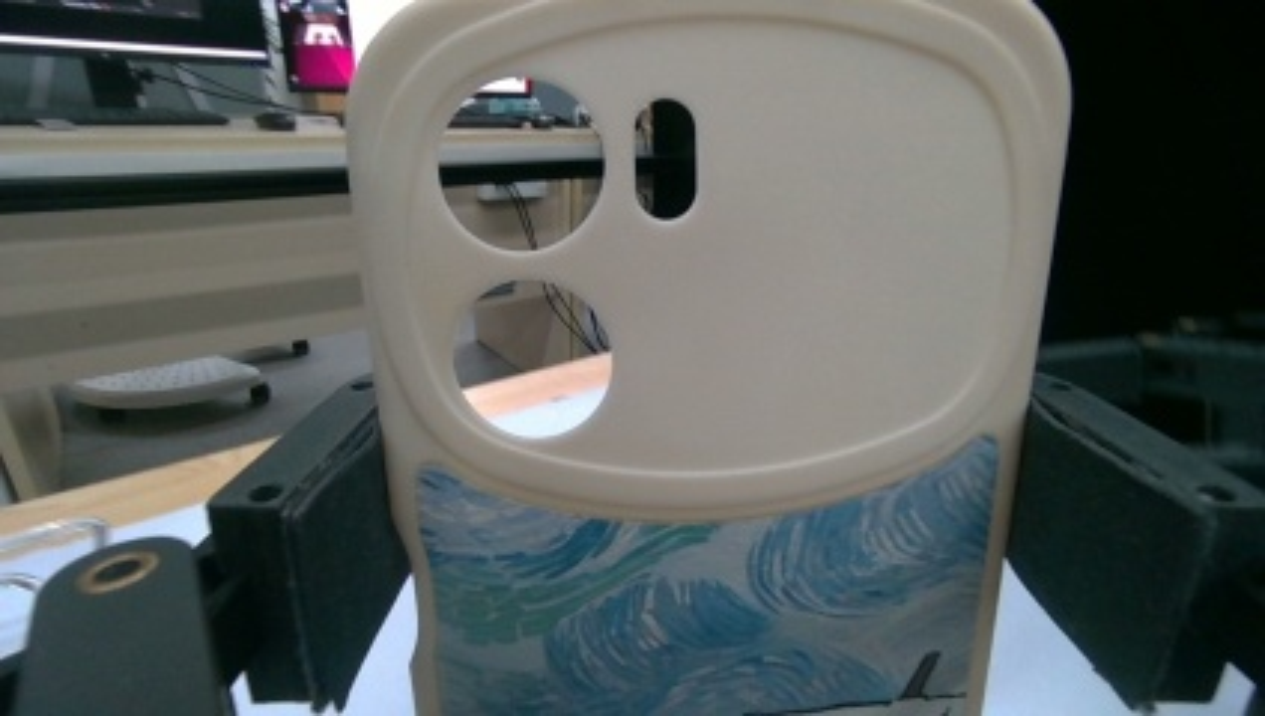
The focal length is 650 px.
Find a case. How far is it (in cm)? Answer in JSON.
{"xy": [717, 299], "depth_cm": 7.2}
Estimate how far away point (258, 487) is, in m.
0.066
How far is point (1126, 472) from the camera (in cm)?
6.7
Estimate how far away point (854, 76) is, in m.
0.067
